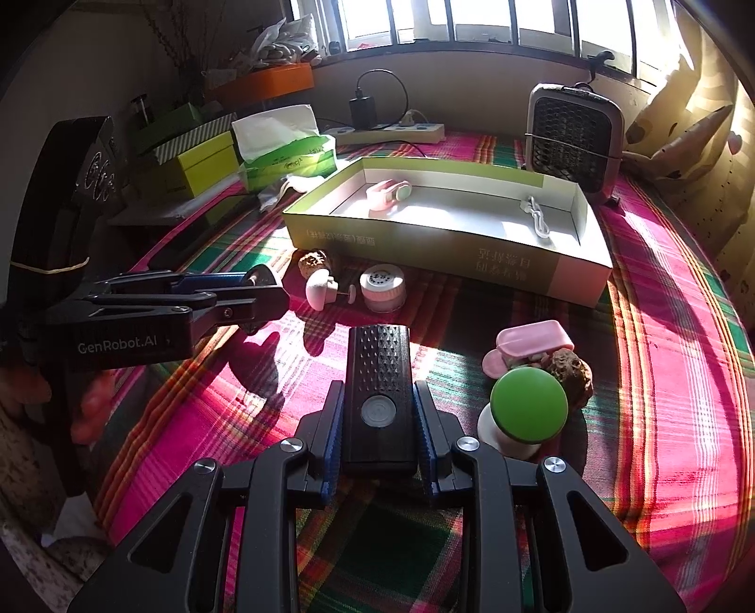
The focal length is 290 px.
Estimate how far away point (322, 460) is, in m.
0.075
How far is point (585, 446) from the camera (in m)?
0.103
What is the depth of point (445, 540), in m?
0.090
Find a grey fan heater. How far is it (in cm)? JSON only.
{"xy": [575, 128], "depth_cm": 20.5}
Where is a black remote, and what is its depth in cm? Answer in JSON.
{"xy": [378, 416], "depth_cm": 10.3}
